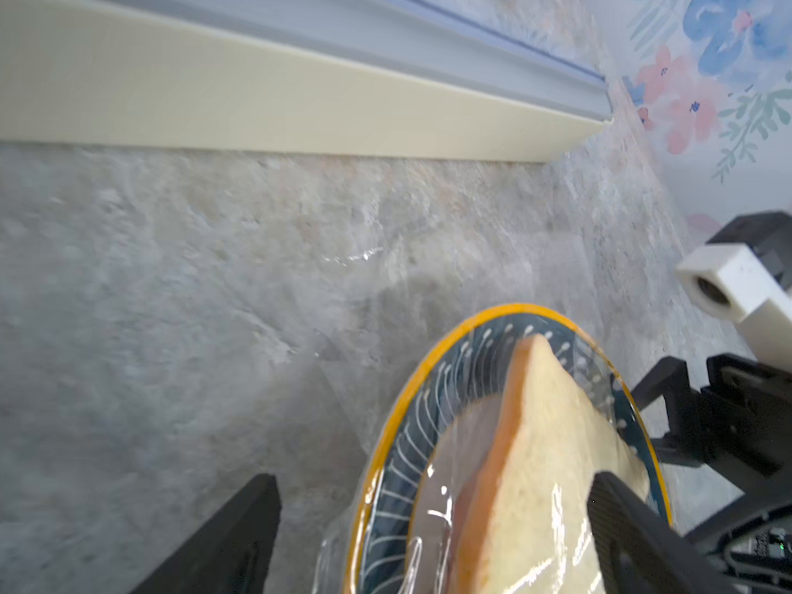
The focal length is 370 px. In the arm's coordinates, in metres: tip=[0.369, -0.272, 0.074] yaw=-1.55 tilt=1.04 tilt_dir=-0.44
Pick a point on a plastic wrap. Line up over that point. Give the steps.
Plastic wrap: pixel (387, 551)
Going straight down, the gripper lands at: (383, 479)
Error right in the picture ≈ 0.006 m
Error up in the picture ≈ -0.019 m
Picture right, in the arm's axes = (cos(yaw), sin(yaw)) = (cos(-1.55), sin(-1.55)) = (0.021, -1.000)
Picture up, in the arm's axes = (-sin(yaw), cos(yaw)) = (1.000, 0.021)
Move = error right · picture right + error up · picture up = 0.006 · (0.021, -1.000) + (-0.019) · (1.000, 0.021) = (-0.019, -0.006) m
Goal = tip + move = (0.369, -0.272) + (-0.019, -0.006) = (0.350, -0.278) m
Distance to move = √((-0.019)² + (-0.006)²) = 0.01992 m
Lined up before moving (within 0.02 m)? 0.01992 < 0.02, so yes
